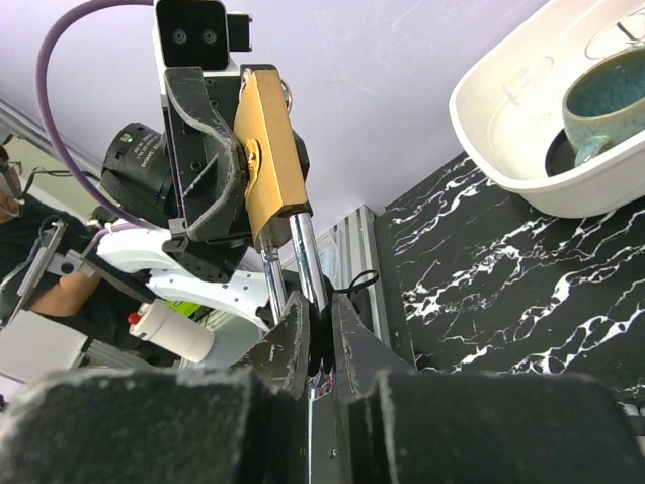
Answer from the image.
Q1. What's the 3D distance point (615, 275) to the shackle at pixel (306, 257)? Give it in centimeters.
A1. Roughly 35.3 cm

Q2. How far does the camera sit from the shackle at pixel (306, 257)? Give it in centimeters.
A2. Roughly 12.8 cm

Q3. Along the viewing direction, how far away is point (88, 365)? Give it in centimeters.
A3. Roughly 211.2 cm

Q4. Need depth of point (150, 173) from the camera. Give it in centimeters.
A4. Roughly 29.3 cm

